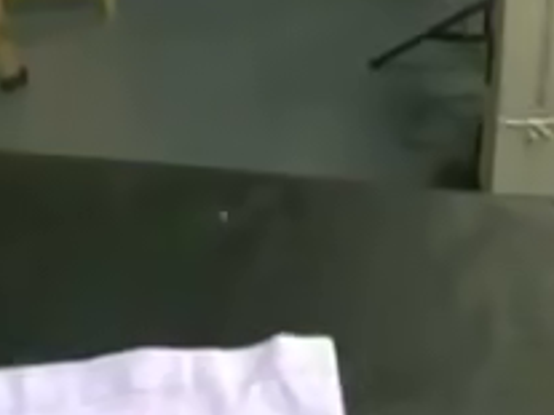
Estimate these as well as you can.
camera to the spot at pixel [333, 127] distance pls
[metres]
2.16 m.

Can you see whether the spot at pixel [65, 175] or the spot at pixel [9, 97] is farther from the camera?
The spot at pixel [9, 97].

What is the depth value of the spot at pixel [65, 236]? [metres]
0.42 m.

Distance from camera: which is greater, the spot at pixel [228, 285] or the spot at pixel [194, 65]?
The spot at pixel [194, 65].

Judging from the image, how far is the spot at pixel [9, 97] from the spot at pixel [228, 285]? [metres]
2.10 m.

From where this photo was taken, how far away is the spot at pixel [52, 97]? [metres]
2.34 m.

